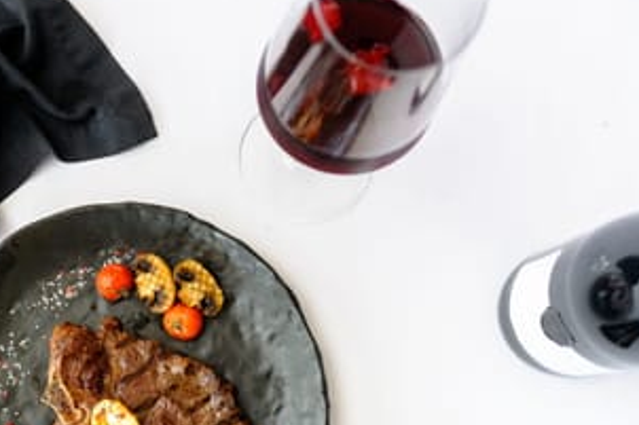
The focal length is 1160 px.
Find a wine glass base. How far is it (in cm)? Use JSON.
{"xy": [293, 182], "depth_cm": 76.4}
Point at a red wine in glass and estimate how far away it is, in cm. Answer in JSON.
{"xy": [350, 83], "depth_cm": 60.9}
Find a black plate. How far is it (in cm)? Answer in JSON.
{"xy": [17, 377], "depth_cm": 75.3}
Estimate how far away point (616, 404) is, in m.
0.753
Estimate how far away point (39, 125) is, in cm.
77.4
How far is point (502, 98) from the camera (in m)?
0.770
